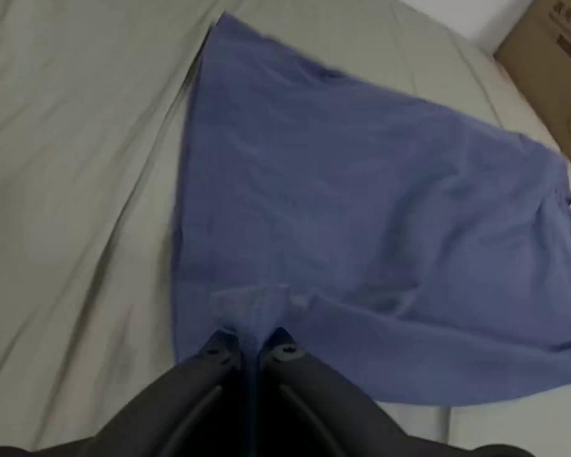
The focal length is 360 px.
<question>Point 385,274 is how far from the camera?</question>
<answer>around 0.247 meters</answer>
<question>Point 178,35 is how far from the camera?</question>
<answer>around 0.321 meters</answer>
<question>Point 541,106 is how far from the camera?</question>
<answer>around 0.827 meters</answer>
